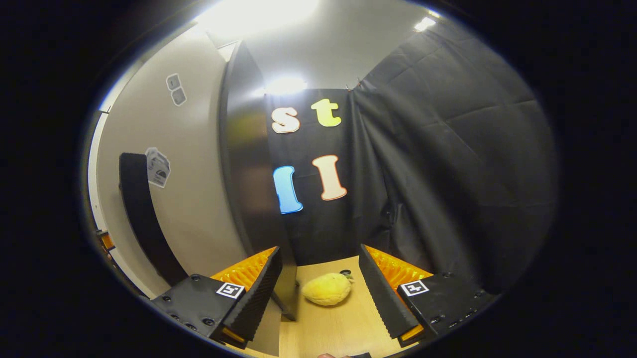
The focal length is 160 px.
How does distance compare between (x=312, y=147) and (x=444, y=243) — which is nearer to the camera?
(x=444, y=243)

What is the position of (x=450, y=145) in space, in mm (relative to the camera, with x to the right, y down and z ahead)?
(487, -156, 427)

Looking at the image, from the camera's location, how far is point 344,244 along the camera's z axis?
3.092 ft

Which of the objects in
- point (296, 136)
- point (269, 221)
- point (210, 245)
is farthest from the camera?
point (296, 136)

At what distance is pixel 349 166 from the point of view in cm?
98.5

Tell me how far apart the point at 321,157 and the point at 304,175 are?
167mm

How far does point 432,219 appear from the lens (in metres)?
0.56

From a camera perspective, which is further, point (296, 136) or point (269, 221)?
point (296, 136)

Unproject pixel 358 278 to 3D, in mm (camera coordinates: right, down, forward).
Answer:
(175, 484, 575)

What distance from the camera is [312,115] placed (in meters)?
0.98

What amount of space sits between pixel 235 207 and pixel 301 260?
796 millimetres

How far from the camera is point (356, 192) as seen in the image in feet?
3.17

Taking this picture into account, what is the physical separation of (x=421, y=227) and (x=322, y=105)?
105.9 centimetres

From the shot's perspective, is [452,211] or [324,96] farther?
[324,96]

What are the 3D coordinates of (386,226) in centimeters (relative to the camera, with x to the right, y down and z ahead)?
(41.3, 30.2, 87.3)

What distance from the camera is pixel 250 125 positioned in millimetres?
372

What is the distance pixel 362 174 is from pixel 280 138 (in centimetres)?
56.3

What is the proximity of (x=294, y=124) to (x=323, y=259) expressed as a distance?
3.274 feet

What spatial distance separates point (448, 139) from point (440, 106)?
0.16 metres

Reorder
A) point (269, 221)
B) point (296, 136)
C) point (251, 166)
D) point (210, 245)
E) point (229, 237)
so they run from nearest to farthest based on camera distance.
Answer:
point (210, 245) < point (229, 237) < point (251, 166) < point (269, 221) < point (296, 136)

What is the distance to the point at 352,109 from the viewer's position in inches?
40.44

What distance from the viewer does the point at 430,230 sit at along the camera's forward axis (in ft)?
1.84

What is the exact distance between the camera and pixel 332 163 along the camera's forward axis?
3.164 ft
